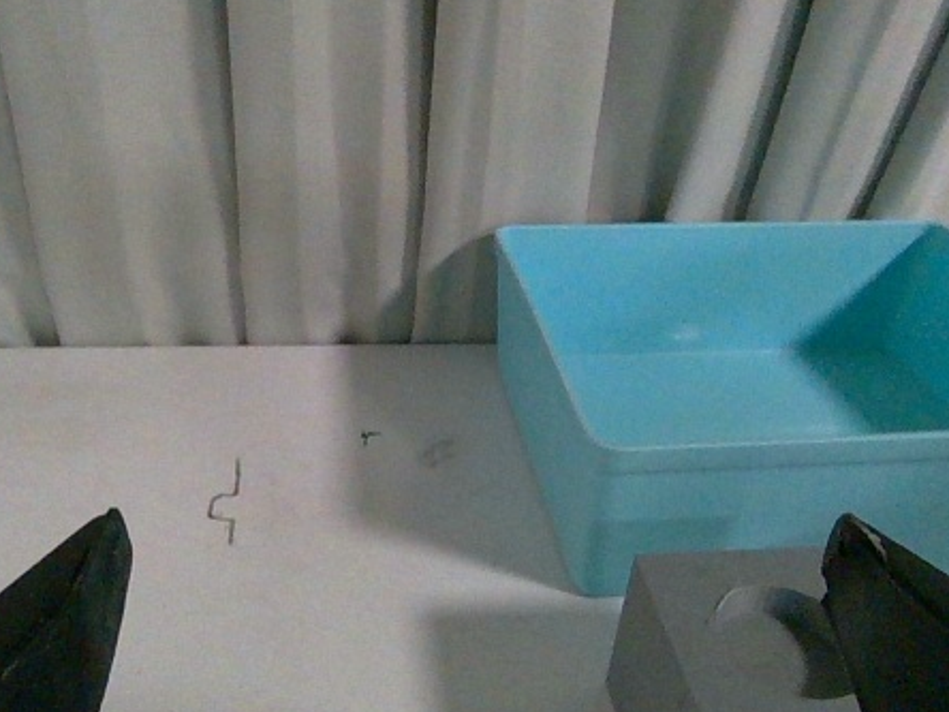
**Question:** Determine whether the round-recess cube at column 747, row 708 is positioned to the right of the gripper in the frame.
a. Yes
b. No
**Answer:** a.

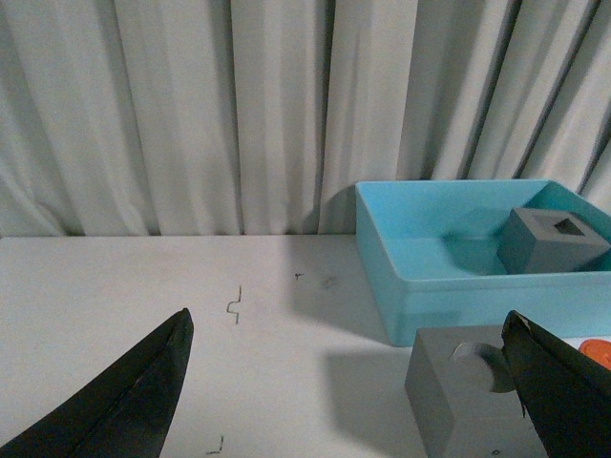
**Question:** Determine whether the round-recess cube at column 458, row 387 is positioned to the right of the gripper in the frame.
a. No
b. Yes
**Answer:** b.

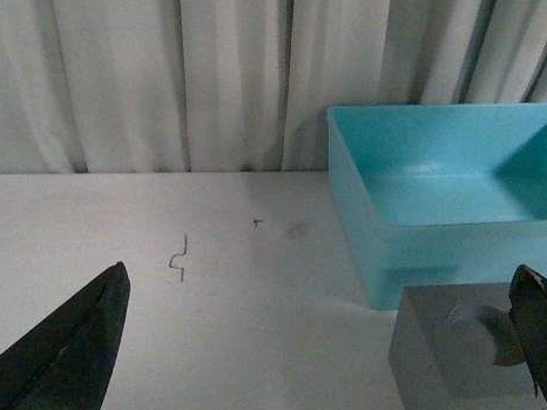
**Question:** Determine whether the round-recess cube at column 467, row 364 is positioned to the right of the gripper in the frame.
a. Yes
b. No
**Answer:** a.

